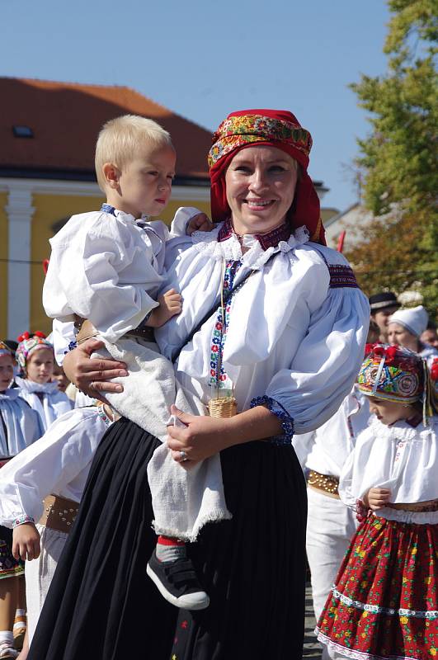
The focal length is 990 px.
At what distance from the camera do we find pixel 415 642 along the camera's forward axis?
496 centimetres

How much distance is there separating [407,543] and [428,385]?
33.8 inches

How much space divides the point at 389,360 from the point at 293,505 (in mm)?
2673

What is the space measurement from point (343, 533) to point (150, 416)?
11.2 ft

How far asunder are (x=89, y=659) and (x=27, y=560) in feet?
4.96

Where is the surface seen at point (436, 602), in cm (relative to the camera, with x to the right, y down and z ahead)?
(110, 137, 501)

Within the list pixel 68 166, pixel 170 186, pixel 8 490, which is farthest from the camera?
pixel 68 166

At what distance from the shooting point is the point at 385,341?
876 cm

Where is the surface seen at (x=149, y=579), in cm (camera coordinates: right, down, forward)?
(-20, 71, 282)

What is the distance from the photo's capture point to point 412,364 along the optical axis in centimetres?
545

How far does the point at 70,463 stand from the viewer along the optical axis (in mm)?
4453

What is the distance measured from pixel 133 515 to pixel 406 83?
18834 millimetres

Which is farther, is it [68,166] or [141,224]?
[68,166]

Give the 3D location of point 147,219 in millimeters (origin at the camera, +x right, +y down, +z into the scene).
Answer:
(-237, -364, 3285)

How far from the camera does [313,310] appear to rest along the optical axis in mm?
2943

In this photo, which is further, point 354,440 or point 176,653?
point 354,440

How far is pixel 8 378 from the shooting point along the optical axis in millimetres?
7203

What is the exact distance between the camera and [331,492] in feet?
19.9

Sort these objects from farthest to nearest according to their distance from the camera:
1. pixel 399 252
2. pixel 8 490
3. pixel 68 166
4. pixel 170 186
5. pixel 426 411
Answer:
1. pixel 68 166
2. pixel 399 252
3. pixel 426 411
4. pixel 8 490
5. pixel 170 186

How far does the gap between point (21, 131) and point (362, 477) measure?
80.0ft

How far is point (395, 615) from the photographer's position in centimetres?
507

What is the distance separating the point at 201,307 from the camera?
2961 millimetres

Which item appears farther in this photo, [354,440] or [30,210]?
[30,210]
